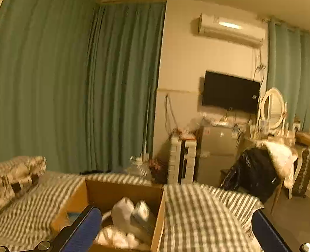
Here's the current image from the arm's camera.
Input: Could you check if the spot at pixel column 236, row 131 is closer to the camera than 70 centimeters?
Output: no
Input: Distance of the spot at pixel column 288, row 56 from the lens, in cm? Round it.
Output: I'd say 188 centimeters.
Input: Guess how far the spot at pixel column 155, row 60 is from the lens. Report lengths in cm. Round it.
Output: Close to 220 centimeters.
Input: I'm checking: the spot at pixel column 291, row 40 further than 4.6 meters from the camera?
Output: no
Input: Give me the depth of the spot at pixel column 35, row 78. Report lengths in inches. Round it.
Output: Roughly 48 inches from the viewpoint.
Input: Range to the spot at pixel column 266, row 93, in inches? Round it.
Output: Roughly 79 inches.
